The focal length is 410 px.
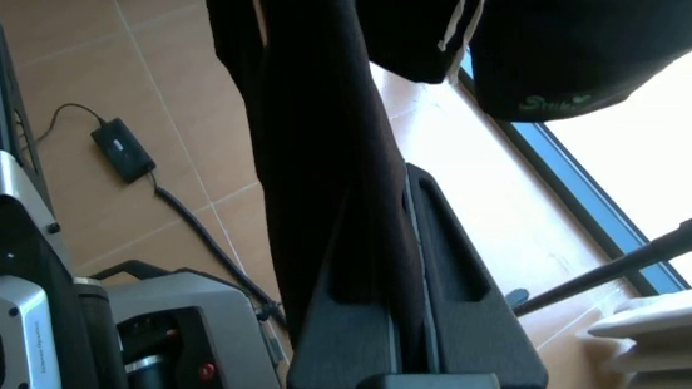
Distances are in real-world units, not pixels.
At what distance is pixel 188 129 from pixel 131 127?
0.190 meters

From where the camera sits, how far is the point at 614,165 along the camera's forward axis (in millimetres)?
1267

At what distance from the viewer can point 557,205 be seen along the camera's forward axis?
126.8 cm

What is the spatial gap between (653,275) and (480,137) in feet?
2.155

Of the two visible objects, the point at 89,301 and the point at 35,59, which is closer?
the point at 89,301

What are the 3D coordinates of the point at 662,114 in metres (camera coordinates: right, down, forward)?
(0.894, -0.224, 1.086)

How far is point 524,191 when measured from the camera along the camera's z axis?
128.6 cm

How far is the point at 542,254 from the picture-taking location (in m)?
1.199

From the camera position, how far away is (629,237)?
118.8 centimetres

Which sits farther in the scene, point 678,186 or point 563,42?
point 678,186

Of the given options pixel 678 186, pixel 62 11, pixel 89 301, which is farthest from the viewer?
pixel 62 11

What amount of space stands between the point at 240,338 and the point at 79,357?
505 mm

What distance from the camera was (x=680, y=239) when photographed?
1.283 feet

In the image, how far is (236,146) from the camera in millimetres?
1338

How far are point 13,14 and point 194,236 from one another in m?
1.178

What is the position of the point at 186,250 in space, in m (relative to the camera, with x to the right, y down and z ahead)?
(-0.462, 0.163, 1.191)

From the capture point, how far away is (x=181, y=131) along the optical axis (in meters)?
1.358

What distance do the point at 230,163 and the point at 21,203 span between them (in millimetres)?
955

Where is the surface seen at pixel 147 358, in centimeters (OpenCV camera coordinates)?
(-41.2, 34.2, 84.9)

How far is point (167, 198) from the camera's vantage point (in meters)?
1.249

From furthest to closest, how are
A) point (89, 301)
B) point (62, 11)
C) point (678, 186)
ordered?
point (62, 11)
point (678, 186)
point (89, 301)

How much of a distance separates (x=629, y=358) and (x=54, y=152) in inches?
69.78

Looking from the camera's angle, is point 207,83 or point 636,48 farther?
point 207,83
